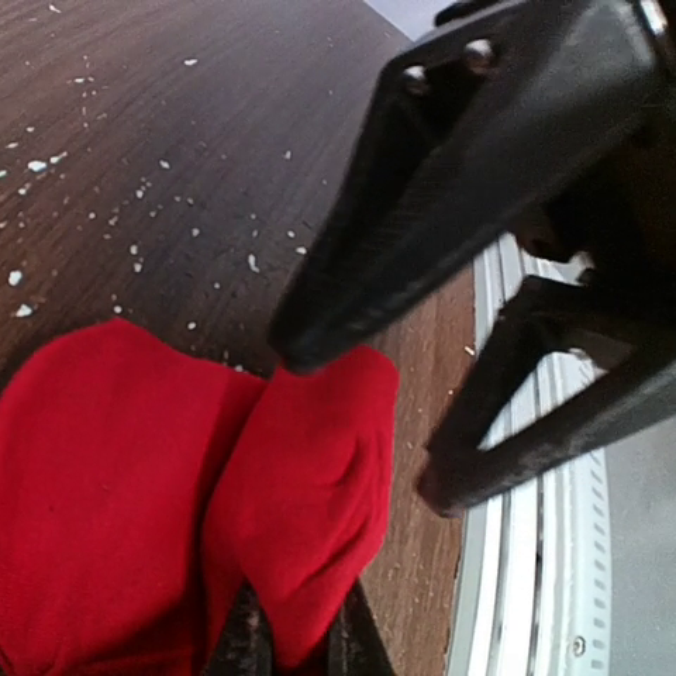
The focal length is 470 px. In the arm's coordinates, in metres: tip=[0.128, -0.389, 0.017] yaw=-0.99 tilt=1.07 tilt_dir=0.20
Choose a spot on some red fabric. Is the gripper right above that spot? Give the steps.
Red fabric: at (148, 478)
Going straight down, the gripper lands at: (299, 593)
Error right in the image ≈ -0.032 m
Error up in the image ≈ 0.024 m
Image right, in the arm's axes = (cos(yaw), sin(yaw)) = (cos(-0.99), sin(-0.99)) = (0.549, -0.836)
Image up, in the arm's axes = (-sin(yaw), cos(yaw)) = (0.836, 0.549)
Move = error right × image right + error up × image up = -0.032 × (0.549, -0.836) + 0.024 × (0.836, 0.549) = (0.002, 0.040) m
Goal = tip + move = (0.128, -0.389) + (0.002, 0.040) = (0.130, -0.349) m
Length of the move = √(0.002² + 0.040²) = 0.040 m
Lined up (within 0.02 m)? 0.040 ≥ 0.02, so no
